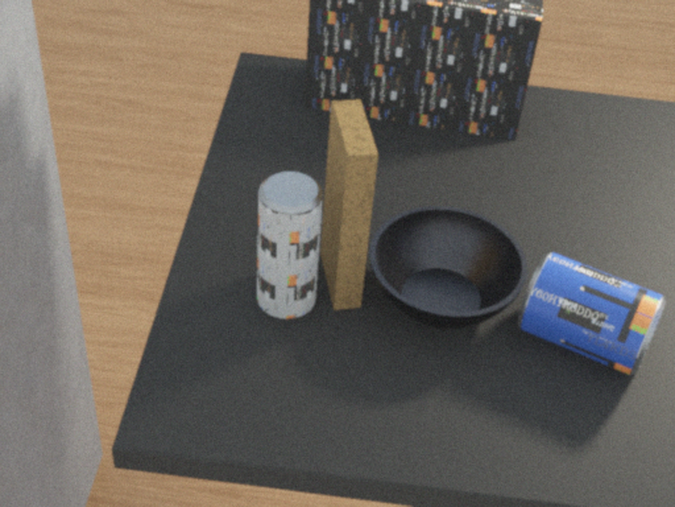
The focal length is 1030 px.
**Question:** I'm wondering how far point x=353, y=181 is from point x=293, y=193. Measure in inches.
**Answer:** 2.0

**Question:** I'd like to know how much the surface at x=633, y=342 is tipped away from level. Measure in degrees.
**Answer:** 62

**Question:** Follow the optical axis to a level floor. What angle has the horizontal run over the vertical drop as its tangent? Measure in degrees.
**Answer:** 47

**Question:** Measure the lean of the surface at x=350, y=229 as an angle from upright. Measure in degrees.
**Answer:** 0

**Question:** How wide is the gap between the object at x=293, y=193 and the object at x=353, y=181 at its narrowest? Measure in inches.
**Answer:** 0.6

